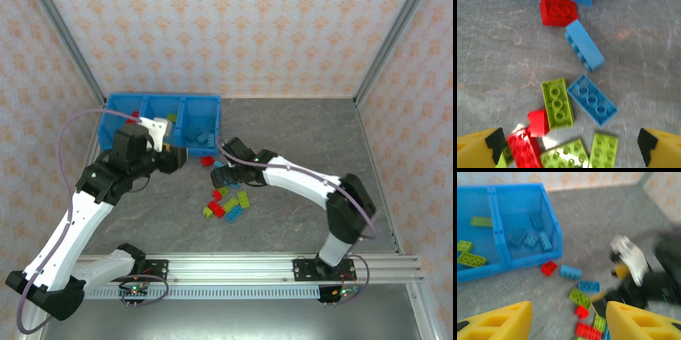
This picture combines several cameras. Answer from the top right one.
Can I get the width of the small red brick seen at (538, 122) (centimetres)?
approx. 2.4 centimetres
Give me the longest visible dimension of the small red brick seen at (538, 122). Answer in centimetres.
approx. 3.4 centimetres
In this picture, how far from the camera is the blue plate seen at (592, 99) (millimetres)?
approx. 175 millimetres
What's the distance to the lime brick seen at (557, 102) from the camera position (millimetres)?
approx. 184 millimetres
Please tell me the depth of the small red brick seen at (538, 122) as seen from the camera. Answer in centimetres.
approx. 17.4 centimetres
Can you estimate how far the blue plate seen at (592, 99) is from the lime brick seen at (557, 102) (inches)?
approx. 1.8 inches
